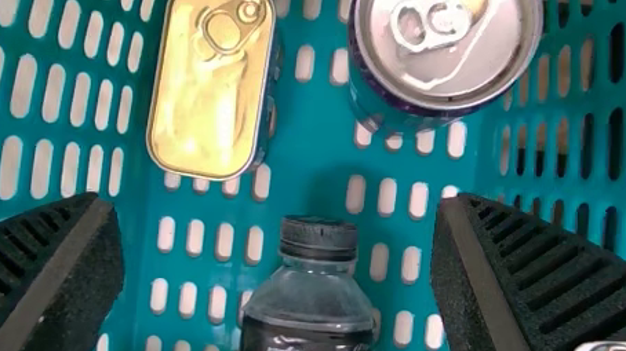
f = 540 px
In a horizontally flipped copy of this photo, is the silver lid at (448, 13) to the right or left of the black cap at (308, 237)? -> left
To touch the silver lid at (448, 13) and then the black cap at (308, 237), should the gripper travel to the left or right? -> left
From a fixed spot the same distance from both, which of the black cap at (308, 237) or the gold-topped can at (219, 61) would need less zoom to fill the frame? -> the gold-topped can
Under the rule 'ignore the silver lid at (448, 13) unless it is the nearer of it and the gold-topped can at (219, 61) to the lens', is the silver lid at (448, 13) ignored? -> no
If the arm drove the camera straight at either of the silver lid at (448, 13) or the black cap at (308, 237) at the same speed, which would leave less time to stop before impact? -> the silver lid
